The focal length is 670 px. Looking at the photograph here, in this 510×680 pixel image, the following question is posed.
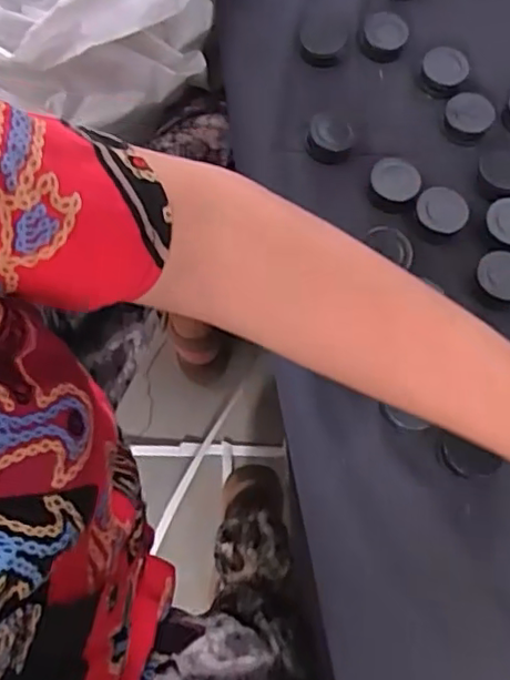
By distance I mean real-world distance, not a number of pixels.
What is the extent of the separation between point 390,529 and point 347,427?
2.37 inches

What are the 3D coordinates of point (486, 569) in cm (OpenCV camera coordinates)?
(12.8, 12.4, 41.1)

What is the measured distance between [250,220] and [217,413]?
60.3cm

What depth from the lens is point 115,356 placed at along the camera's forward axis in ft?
1.839

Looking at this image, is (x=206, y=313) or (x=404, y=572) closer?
(x=206, y=313)

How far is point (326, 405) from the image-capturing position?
405 mm

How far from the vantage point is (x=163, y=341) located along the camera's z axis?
90.6 cm

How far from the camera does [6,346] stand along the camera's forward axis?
29.7cm

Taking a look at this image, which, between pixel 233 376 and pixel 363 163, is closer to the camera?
pixel 363 163

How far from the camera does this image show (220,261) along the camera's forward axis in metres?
0.319

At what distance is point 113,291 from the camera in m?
0.300

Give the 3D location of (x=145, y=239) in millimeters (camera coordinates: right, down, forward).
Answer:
(-48, -44, 287)

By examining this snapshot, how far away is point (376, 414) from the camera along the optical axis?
409 millimetres

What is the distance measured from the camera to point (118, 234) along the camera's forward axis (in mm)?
279

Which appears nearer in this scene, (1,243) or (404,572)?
(1,243)

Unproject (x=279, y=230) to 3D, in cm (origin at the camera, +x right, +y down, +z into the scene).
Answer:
(1.2, -5.3, 31.4)

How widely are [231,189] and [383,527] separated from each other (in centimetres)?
21.7

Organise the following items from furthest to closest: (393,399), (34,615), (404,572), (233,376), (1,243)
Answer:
(233,376) → (404,572) → (393,399) → (34,615) → (1,243)

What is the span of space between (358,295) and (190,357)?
0.566m

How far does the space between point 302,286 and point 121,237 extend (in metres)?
0.091

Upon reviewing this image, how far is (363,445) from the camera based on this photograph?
411mm

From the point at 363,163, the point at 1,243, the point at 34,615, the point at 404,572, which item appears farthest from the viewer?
the point at 363,163

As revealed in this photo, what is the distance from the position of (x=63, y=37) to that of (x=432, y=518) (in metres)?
0.379
